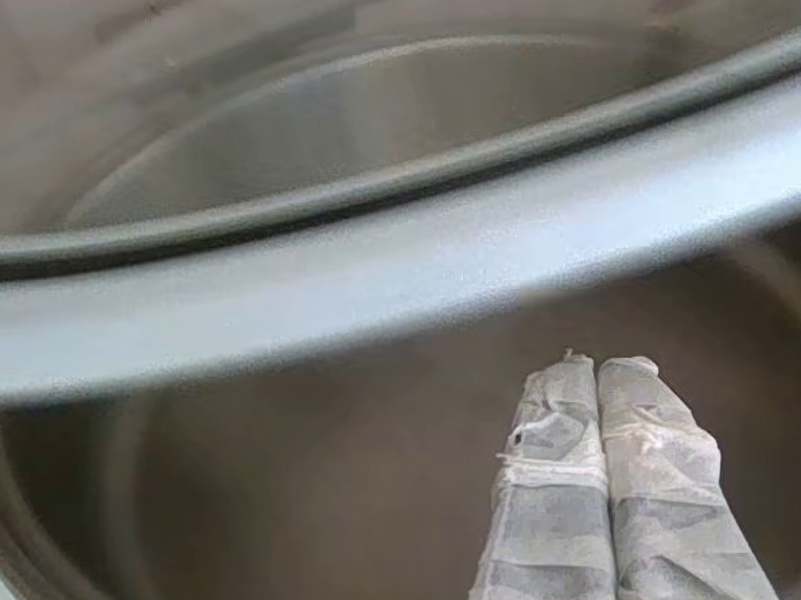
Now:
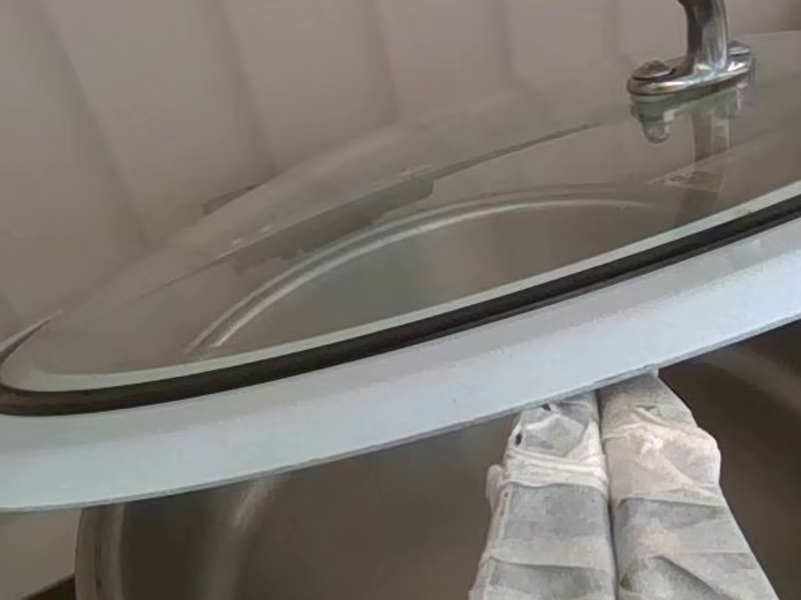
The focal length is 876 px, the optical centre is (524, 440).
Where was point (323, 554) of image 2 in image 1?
[240, 415]
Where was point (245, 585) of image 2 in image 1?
[153, 445]
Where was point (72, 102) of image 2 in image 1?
out of view
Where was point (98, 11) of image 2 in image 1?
out of view
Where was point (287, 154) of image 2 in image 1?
out of view
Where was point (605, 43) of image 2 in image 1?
out of view
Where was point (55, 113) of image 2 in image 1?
out of view
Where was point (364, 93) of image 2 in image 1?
out of view
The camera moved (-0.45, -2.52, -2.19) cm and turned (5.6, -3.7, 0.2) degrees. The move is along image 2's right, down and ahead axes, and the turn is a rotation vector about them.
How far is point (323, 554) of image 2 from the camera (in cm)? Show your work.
Same point in image 1: (240, 415)
Lens distortion: small
Without the rotation = (240, 415) rotated by (-5.6, 3.7, -0.2) degrees = (301, 501)
Parallax in y = 501 - 554 = -53 px
Pixels from centre = 501 - 440 = 61 px
Depth = (focal length * move down - pixels from centre * move ahead) / parallax = (876 * (-2.52) - 61 * (-2.19)) / (-53) = (-2207.52 - (-133.59)) / (-53) = -2073.93 / (-53) = 39.1 cm
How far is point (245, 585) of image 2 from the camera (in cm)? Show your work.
Same point in image 1: (153, 445)
Lens distortion: small
Without the rotation = (153, 445) rotated by (-5.6, 3.7, -0.2) degrees = (216, 531)
Parallax in y = 531 - 585 = -54 px
Pixels from centre = 531 - 440 = 91 px
Depth = (focal length * move down - pixels from centre * move ahead) / parallax = (876 * (-2.52) - 91 * (-2.19)) / (-54) = (-2207.52 - (-199.29)) / (-54) = -2008.23 / (-54) = 37.2 cm
